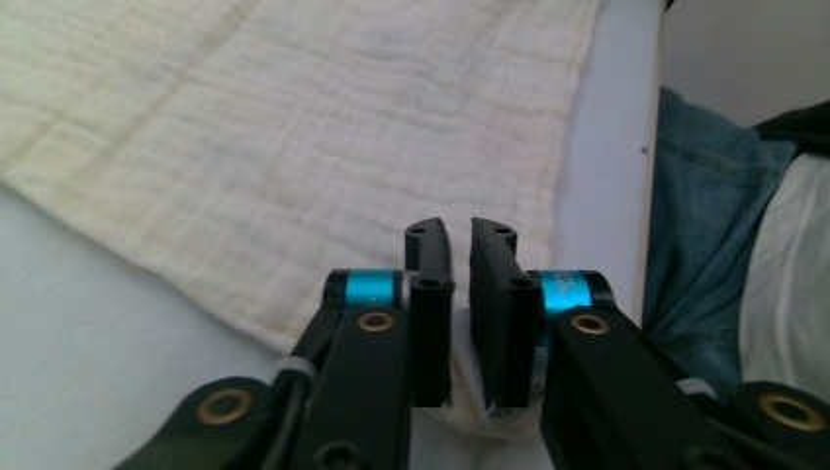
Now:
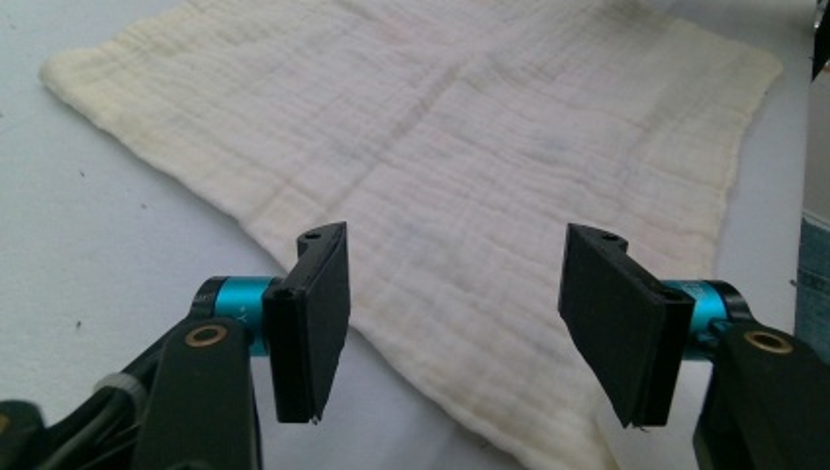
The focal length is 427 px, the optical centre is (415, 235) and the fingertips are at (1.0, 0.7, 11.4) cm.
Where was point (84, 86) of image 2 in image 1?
out of view
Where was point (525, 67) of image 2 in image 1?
out of view
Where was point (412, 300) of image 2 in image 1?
[221, 228]
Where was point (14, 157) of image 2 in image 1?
out of view
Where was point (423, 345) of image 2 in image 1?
[235, 275]
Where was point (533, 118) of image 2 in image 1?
[369, 14]
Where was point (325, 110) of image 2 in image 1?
[114, 29]
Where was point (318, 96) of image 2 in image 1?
[103, 14]
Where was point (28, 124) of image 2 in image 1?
out of view
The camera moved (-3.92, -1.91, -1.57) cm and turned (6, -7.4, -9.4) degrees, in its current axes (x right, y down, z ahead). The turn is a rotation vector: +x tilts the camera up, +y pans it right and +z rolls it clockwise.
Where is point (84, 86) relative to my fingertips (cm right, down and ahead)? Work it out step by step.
Match in image 1: out of view, so can't triangulate
Depth ~ 19.6 cm
Right of the camera ~ -15.4 cm
Down from the camera ~ -6.9 cm
From the fingertips = (right, down, depth) - fingertips = (-15.4, -6.9, 19.6) - (1.0, 0.7, 11.4) = (-16.4, -7.6, 8.2) cm
Between the fingers? no
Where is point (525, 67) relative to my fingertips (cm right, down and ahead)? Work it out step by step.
Match in image 1: out of view, so can't triangulate
Depth ~ 23.7 cm
Right of the camera = (x - centre x) * depth / focal length = (525 - 415) * 23.7 / 427 = 6.1 cm
Down from the camera = (y - centre y) * depth / focal length = (67 - 235) * 23.7 / 427 = -9.3 cm
From the fingertips = (right, down, depth) - fingertips = (6.1, -9.3, 23.7) - (1.0, 0.7, 11.4) = (5.1, -10.0, 12.3) cm
Between the fingers? no
